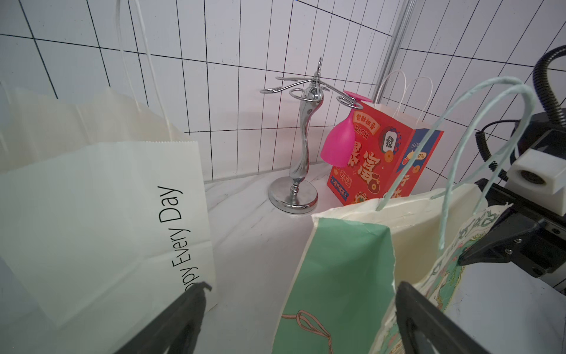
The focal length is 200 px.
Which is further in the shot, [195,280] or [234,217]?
[234,217]

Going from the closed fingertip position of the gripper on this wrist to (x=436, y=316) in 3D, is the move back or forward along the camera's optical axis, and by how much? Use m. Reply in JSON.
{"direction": "back", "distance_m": 0.029}

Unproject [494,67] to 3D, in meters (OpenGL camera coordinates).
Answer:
(0.548, 0.282, -0.540)

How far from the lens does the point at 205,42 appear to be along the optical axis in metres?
0.44

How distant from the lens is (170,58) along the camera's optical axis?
16.54 inches

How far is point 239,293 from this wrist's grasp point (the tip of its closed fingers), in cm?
29.4

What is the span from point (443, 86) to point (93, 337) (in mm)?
911

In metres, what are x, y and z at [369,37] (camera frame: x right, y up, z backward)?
(0.258, 0.443, -0.673)

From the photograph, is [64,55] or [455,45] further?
[455,45]

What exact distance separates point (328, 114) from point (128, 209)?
687 mm

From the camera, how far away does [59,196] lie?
0.13 meters

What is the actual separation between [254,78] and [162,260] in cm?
46.4

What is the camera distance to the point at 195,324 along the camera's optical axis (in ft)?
0.28

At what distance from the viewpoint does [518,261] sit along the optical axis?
23.5 centimetres

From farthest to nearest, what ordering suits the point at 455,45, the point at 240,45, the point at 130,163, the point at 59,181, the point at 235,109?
the point at 455,45 > the point at 235,109 > the point at 240,45 > the point at 130,163 > the point at 59,181

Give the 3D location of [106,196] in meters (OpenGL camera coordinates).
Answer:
(-0.142, -0.013, -0.150)

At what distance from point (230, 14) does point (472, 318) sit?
2.514 ft

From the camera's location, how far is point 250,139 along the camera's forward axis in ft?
2.03

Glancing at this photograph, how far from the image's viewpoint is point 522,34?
0.49m

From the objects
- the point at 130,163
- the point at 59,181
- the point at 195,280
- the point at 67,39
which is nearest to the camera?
the point at 59,181

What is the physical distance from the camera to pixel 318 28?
0.56 m

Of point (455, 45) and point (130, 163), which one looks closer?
point (130, 163)

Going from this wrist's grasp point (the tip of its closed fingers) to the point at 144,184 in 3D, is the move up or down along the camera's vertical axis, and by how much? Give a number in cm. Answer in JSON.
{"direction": "up", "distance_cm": 4.5}

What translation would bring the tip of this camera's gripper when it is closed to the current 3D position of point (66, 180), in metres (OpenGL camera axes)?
(-0.147, 0.049, -0.033)

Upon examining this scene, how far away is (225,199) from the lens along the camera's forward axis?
1.705 feet

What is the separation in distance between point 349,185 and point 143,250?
48.5 cm

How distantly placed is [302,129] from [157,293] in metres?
0.39
